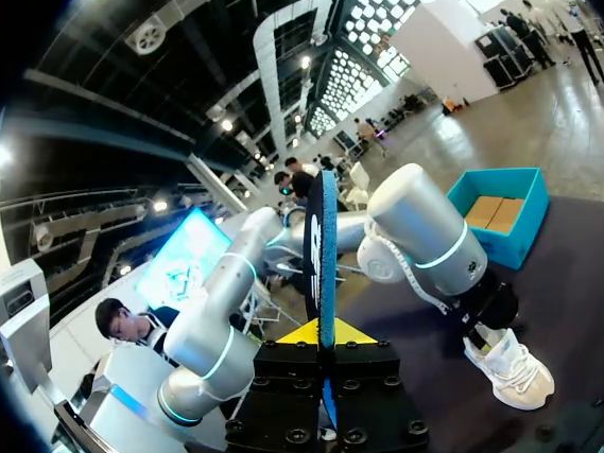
Input: How far away does the spot at pixel 190,156 sit from the point where this was shot, in metres? Round it.
Output: 5.9
Input: distance from camera to the spot at pixel 252,57, in metres? Round it.
Output: 4.4
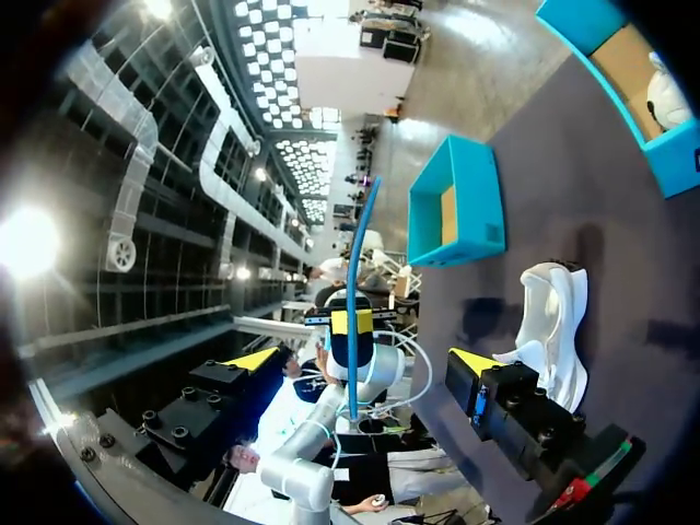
Input: How far away does the spot at pixel 435,423 sit from the point where this was shot, in metres? Round it.
Output: 0.7
Input: distance from camera to the spot at pixel 450,291, in metres? Round it.
Output: 0.8
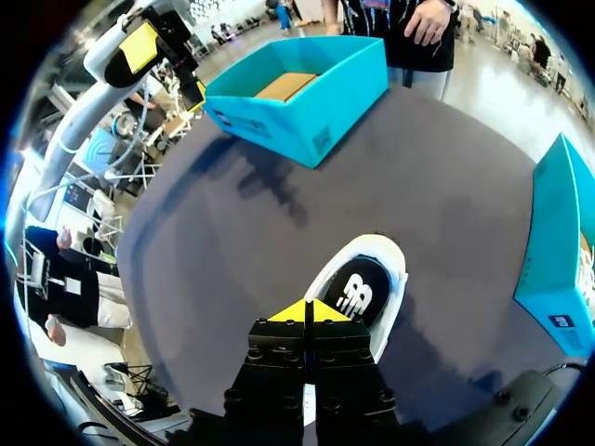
Input: How far away does the shoe at pixel 358,289 sit from the point where this was shot, in metres? Round it.
Output: 0.2
Input: distance from camera to the spot at pixel 446,266, in metres? Round it.
Output: 0.2
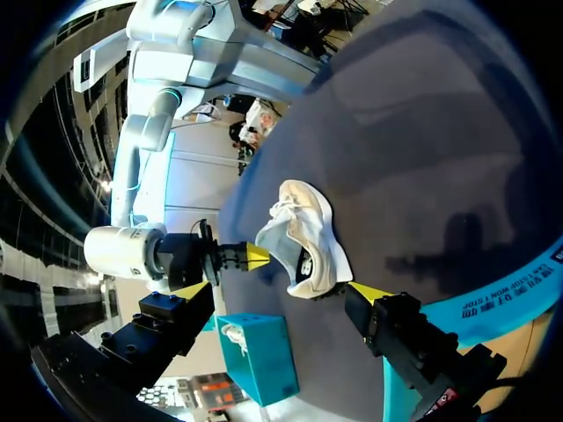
Input: How far away does the sneaker at pixel 303,232 sit from the point where this was shot, in metres? Round it.
Output: 0.3
Input: distance from camera to the spot at pixel 360,281, in metres? Round it.
Output: 0.3
